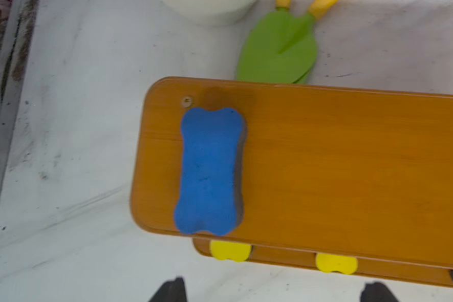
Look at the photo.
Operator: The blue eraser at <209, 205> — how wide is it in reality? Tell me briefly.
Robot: About 0.035 m, judging by the image.
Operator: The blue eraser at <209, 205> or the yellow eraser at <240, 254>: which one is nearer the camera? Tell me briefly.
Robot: The blue eraser.
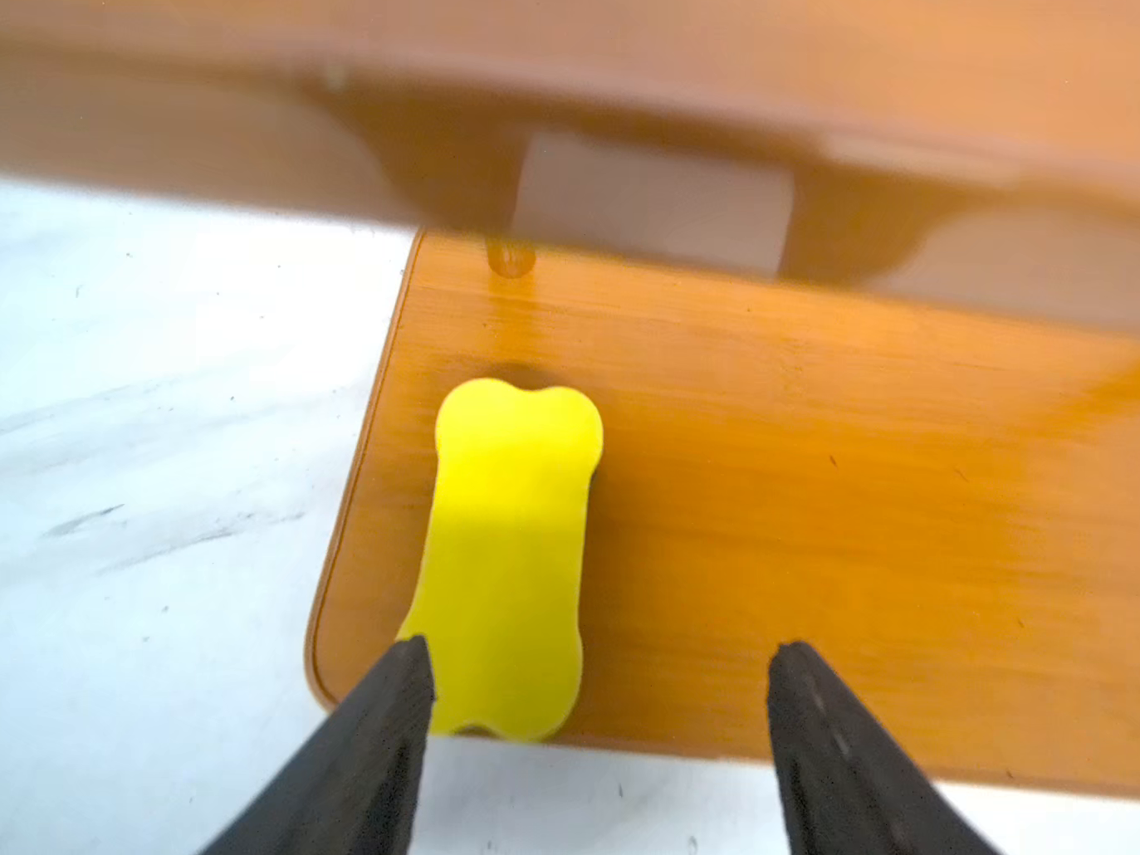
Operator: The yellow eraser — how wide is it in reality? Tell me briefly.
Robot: About 0.035 m, judging by the image.
